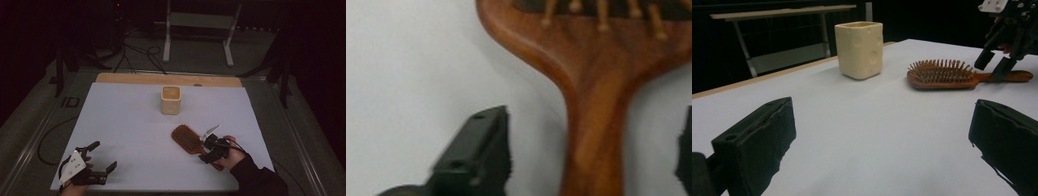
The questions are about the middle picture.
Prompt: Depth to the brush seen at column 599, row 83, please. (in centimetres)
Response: 9.8cm

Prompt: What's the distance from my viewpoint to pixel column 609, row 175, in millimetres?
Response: 86mm

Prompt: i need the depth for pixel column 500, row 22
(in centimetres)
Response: 9.6cm

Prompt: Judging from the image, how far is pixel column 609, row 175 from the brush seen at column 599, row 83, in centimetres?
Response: 2.6cm

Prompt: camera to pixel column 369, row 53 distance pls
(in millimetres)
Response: 133mm

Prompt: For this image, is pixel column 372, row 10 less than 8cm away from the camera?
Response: no

